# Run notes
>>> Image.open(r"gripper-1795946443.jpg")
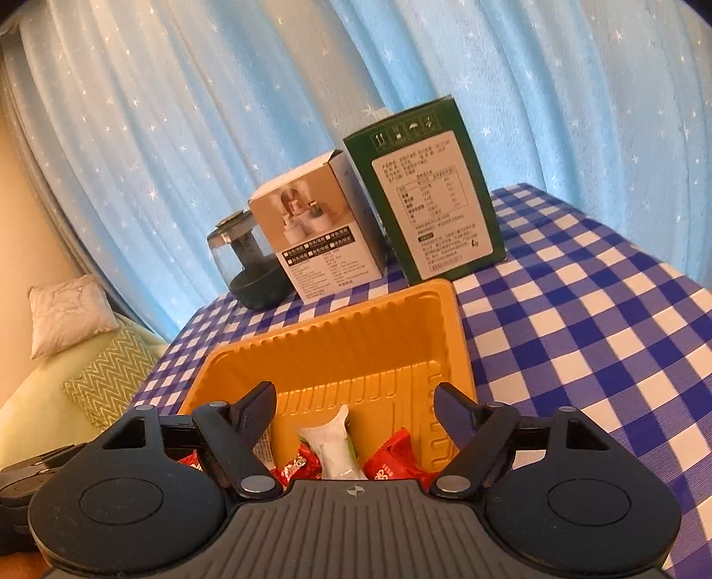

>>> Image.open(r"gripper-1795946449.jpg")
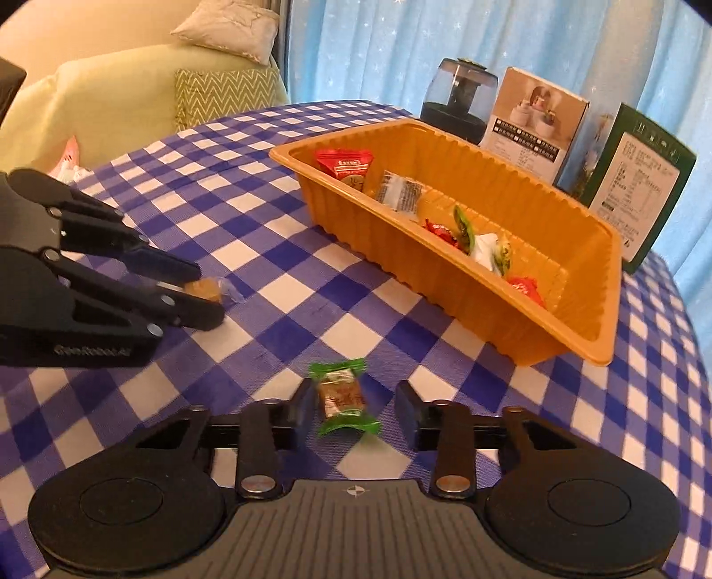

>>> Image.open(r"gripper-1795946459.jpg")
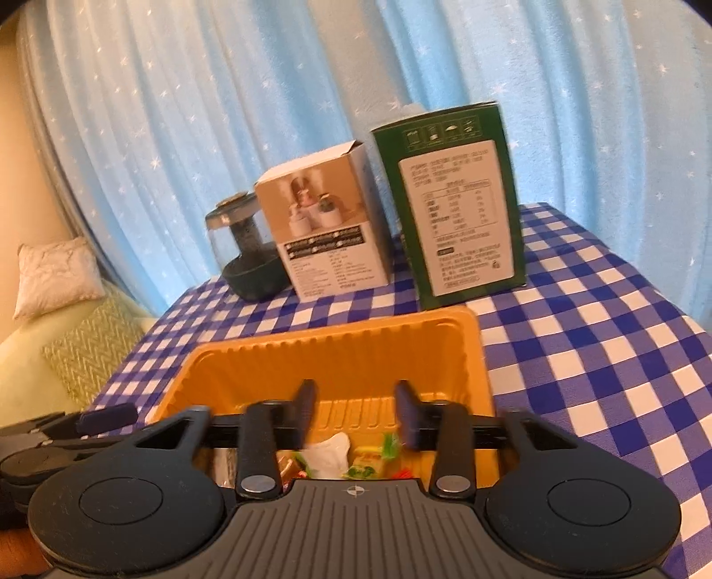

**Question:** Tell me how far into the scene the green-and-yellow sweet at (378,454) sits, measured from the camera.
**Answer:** about 235 millimeters

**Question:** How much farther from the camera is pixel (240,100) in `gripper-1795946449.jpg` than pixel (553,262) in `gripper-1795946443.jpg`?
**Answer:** 684 millimeters

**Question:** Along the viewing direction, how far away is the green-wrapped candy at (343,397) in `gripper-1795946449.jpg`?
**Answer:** about 158 millimeters

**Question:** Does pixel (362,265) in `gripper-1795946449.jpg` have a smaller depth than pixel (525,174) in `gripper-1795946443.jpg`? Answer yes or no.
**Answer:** yes

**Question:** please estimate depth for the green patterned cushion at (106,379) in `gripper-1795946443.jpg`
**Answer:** about 969 millimeters

